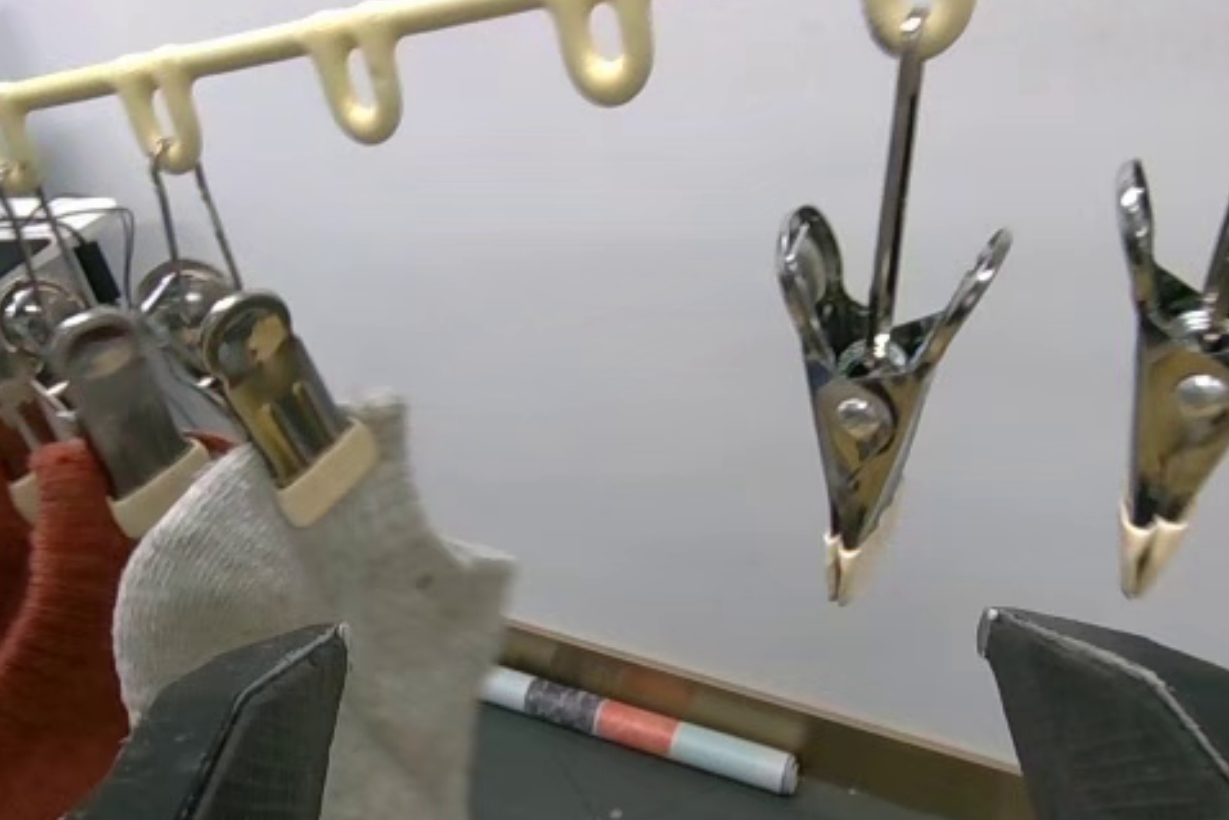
Work out how long the small metal clip located at (281, 399) is. Round it. Write numbers in words.
Three centimetres
teleop here, will the small metal clip located at (281, 399) fit between the pads at 4 centimetres open?
Yes
